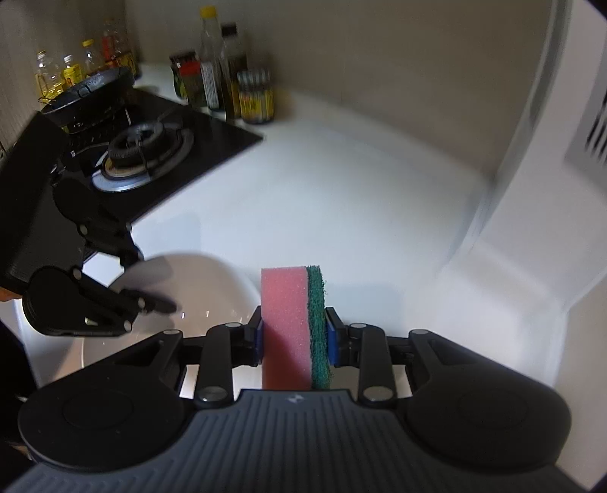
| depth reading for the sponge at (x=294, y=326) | 115 mm |
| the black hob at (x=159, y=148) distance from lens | 404 mm |
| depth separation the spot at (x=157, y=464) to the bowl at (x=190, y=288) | 206 mm |
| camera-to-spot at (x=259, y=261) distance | 303 mm |
